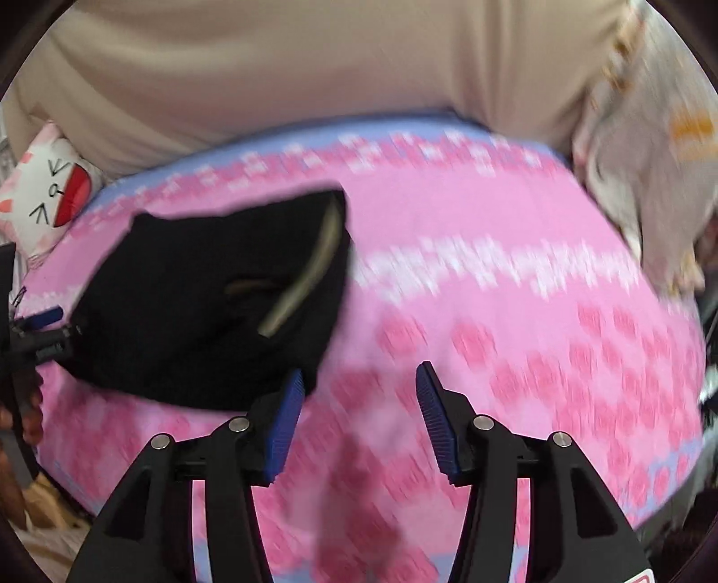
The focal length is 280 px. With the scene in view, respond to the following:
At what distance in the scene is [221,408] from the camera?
169 mm

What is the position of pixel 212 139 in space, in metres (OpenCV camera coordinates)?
(-0.324, -0.353, 0.464)

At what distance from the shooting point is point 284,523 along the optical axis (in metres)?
0.129

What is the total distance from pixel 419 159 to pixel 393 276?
0.833ft

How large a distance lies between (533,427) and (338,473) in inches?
5.59

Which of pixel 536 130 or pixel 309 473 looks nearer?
pixel 309 473

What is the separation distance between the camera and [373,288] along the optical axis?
9.49 inches

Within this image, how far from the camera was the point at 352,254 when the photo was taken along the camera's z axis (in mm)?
266

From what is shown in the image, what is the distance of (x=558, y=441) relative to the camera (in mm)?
59

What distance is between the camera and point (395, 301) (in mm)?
232

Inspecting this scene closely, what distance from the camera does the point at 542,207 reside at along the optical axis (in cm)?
31.8

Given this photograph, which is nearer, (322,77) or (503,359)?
(503,359)

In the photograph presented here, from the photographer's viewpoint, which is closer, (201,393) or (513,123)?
(201,393)

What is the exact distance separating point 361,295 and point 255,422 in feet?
0.552

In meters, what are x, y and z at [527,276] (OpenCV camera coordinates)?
(0.169, -0.024, 0.242)

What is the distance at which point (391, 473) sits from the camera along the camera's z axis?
150mm

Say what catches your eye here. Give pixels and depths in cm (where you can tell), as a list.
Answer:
- pants (202, 305)
- bare sheet (494, 314): 21.8 cm

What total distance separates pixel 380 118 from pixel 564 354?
527 mm
